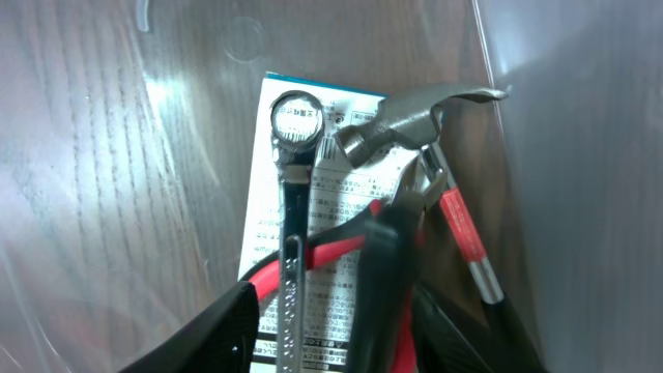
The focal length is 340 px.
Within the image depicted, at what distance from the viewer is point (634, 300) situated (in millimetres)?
178

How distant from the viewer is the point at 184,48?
0.522 feet

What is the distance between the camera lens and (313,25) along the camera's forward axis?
0.521ft

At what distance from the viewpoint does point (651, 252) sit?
0.175m

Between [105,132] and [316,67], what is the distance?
4.25 inches

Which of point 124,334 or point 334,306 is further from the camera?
point 124,334

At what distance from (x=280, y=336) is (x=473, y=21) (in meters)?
0.167

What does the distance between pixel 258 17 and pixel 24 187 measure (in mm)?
143

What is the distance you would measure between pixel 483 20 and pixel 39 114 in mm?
219

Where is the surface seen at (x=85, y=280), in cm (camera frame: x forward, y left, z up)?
(17.2, 12.6, -4.9)

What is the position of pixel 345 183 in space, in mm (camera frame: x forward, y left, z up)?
(138, -7, 0)

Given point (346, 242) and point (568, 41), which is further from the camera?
point (568, 41)

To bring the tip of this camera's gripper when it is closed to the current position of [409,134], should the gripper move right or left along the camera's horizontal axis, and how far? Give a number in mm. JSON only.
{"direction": "right", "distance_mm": 32}

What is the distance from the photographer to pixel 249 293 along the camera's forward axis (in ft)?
0.290

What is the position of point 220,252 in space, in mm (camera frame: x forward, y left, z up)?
(171, 55, -34)

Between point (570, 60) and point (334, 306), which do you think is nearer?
point (334, 306)

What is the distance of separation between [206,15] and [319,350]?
0.162 meters

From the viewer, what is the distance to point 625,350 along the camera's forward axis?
0.596 ft

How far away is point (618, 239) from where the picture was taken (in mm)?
174

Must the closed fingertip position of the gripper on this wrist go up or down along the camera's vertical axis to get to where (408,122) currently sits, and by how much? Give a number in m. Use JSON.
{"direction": "up", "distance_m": 0.059}

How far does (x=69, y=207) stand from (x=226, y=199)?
3.11 inches

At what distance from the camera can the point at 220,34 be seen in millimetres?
159

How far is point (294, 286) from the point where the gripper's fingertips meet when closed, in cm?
3.8

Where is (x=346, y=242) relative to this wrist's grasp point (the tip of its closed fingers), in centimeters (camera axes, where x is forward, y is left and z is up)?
(3.6, -0.7, 1.2)

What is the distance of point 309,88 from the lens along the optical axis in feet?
0.433
